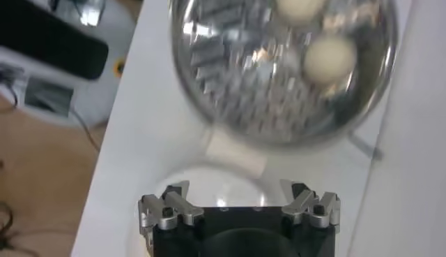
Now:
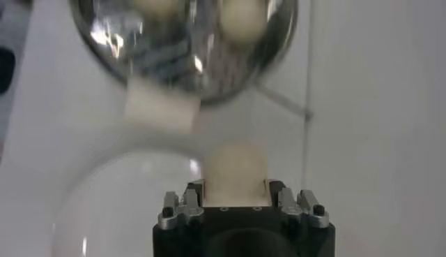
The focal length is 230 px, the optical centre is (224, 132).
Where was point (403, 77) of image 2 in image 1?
out of view
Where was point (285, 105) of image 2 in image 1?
[353, 140]
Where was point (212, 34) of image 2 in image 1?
[293, 77]
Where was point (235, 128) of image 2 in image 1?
[296, 157]
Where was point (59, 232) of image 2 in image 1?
[132, 225]
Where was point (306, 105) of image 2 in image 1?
[377, 142]
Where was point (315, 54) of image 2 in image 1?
[399, 88]
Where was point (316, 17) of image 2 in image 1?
[410, 46]
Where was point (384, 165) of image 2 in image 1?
out of view
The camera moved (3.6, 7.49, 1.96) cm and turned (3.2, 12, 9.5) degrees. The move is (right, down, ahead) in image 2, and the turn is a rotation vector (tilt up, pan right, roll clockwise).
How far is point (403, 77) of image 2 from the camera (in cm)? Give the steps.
In image 1: out of view, so can't triangulate
Depth by eye: about 38.6 cm
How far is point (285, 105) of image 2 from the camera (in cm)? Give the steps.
In image 1: (353, 140)
Lens distortion: small
Corrected for the turn = (353, 140) rotated by (-3.2, -12, -9.5) degrees = (296, 136)
Disparity in y = 136 - 105 = 31 px
Pixels from centre = 136 - 132 = 4 px
Depth = (focal length * move down - pixels from centre * move ahead) / disparity = (230 * 7.49 - 4 * 1.96) / 31 = (1722.7 - 7.84) / 31 = 1714.86 / 31 = 55.3 cm
